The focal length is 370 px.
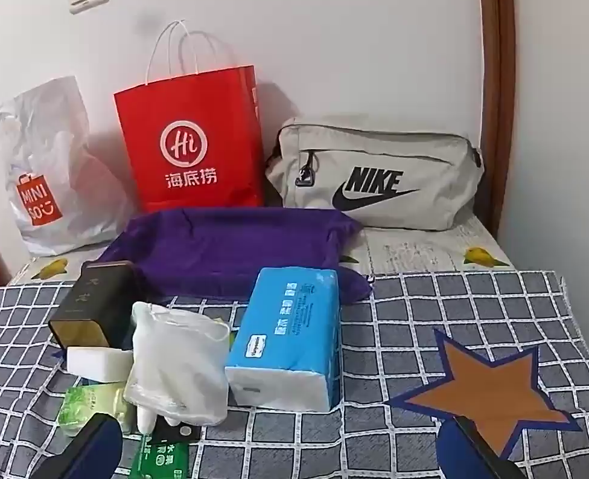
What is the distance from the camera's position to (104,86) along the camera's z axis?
659 mm

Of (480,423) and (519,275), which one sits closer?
(480,423)

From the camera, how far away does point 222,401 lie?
0.951 feet

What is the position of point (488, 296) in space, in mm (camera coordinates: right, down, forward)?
(249, 64, 426)

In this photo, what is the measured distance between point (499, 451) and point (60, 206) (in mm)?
713

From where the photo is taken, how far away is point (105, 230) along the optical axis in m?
0.63

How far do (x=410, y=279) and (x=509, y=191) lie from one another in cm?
44.0

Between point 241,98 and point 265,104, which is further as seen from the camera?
point 265,104

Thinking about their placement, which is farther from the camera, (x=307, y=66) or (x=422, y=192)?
(x=307, y=66)

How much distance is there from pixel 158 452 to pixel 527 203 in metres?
0.75

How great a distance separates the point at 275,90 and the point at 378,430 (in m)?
0.63

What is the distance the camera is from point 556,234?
21.68 inches

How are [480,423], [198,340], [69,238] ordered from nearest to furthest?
[480,423]
[198,340]
[69,238]

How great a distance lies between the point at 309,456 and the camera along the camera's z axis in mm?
268

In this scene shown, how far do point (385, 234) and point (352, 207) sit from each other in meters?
0.07

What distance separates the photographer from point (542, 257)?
59.9 cm

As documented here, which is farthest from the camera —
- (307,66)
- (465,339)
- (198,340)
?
(307,66)

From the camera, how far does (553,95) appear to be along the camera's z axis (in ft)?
1.65

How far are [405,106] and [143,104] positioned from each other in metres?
0.50

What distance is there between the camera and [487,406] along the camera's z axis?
0.949 feet

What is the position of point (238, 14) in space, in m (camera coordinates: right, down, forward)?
(-0.100, -0.440, 0.619)

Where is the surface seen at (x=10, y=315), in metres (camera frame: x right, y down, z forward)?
(-0.458, 0.099, 0.463)

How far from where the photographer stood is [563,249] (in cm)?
52.5
